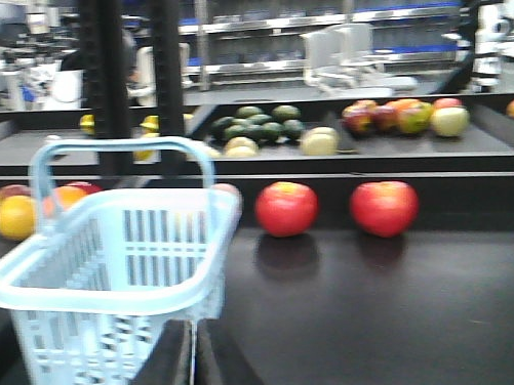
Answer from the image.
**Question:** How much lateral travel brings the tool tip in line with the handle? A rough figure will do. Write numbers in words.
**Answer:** left: one hundred forty-eight millimetres

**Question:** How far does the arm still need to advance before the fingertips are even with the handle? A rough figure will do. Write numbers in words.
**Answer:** three hundred ninety-seven millimetres

